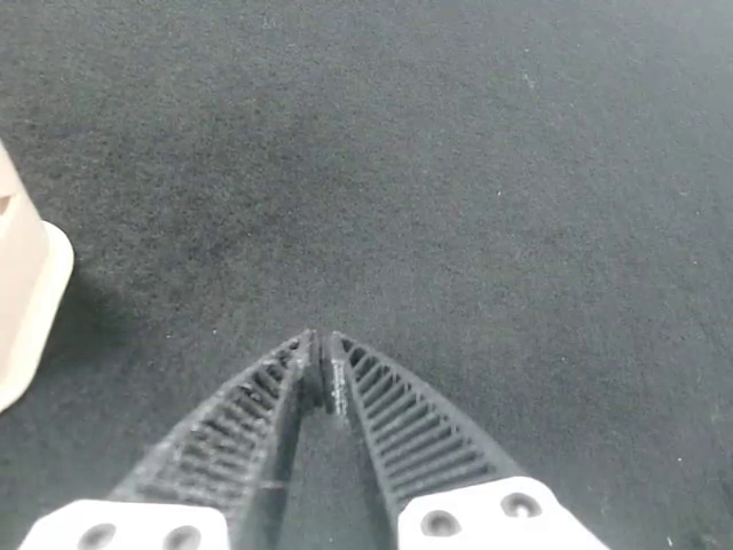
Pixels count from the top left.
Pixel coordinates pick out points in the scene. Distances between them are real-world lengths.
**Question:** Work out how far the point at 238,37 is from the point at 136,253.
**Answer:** roughly 11.3 cm

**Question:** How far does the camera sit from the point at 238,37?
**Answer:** roughly 23.1 cm

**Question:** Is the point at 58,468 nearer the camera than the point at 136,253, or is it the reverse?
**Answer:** the point at 58,468

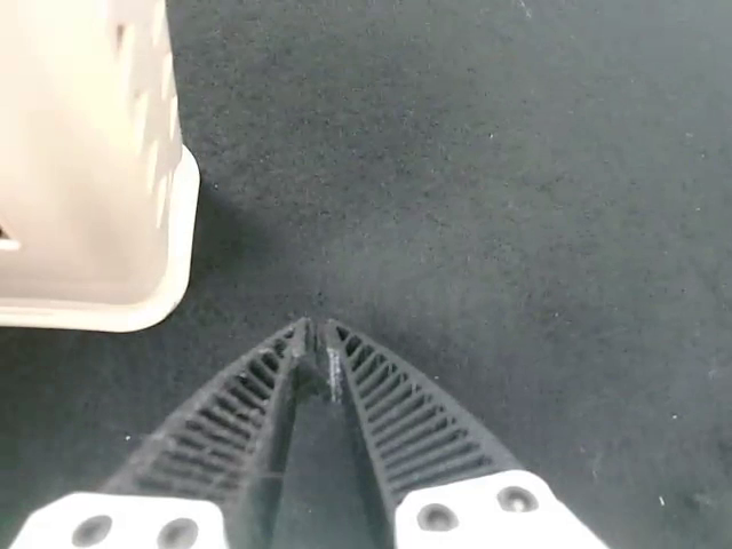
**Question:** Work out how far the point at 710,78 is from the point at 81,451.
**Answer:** roughly 30.1 cm

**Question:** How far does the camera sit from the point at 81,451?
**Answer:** roughly 13.5 cm

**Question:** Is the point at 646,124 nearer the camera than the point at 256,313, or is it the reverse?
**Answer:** the point at 256,313

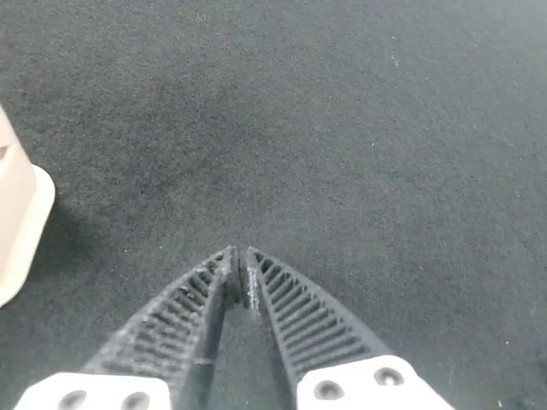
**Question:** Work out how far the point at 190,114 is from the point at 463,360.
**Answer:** roughly 17.9 cm

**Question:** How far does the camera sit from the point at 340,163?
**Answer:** roughly 21.3 cm

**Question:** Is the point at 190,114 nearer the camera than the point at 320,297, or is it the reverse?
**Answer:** the point at 320,297

